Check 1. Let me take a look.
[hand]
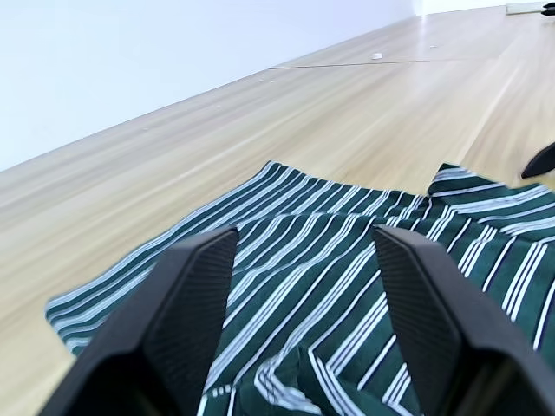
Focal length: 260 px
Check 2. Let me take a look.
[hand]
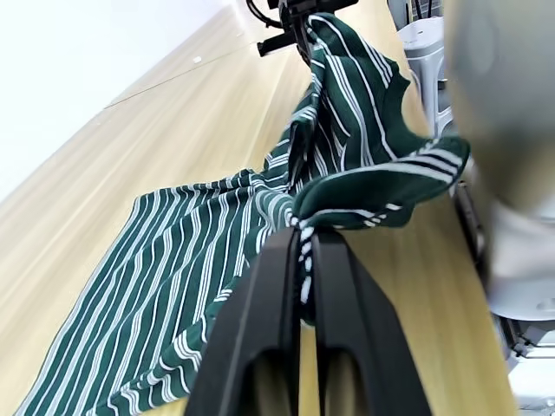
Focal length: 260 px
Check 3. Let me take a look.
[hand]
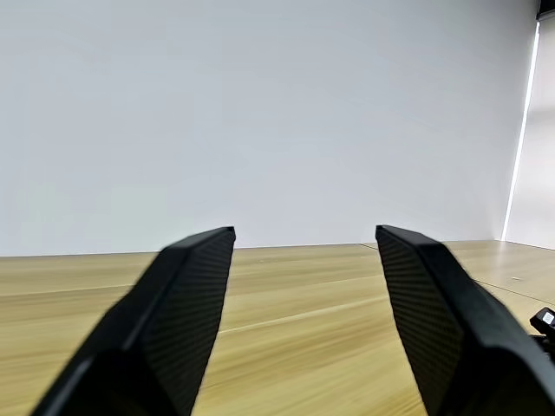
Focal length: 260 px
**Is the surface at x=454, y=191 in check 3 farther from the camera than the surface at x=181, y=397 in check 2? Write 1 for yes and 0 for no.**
1

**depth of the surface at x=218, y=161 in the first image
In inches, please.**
14.8 inches

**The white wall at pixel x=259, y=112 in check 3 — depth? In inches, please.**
25.9 inches

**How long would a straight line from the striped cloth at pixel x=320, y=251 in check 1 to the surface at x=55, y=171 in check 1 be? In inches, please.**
20.2 inches

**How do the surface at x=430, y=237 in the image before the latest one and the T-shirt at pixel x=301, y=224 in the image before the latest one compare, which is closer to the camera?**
The T-shirt at pixel x=301, y=224 in the image before the latest one

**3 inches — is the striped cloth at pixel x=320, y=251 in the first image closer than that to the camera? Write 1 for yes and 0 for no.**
0

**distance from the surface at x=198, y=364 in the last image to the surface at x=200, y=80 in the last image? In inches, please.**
25.0 inches

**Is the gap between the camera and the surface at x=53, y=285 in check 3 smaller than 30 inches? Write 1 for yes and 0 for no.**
1

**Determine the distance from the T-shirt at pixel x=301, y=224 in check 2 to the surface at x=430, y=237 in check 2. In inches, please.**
5.8 inches

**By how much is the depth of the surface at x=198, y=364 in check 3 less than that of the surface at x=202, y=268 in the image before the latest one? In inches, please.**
6.5 inches

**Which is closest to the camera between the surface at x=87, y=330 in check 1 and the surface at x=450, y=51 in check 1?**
The surface at x=87, y=330 in check 1

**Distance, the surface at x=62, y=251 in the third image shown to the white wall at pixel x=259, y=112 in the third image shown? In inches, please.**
20.6 inches

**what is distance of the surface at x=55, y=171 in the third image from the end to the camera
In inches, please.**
18.2 inches

